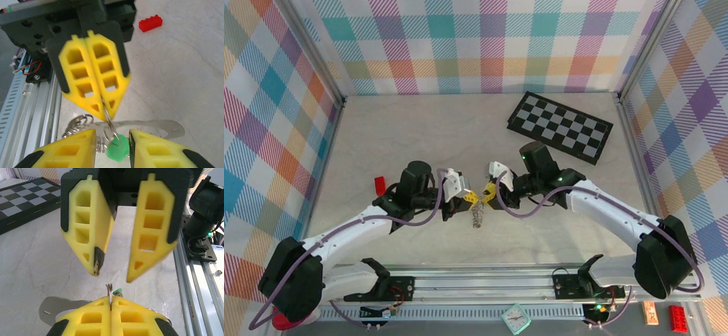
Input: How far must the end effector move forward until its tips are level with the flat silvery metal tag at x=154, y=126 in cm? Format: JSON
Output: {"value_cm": 13.1}
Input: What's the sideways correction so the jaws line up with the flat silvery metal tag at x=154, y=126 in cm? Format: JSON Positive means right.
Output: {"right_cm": 8.1}
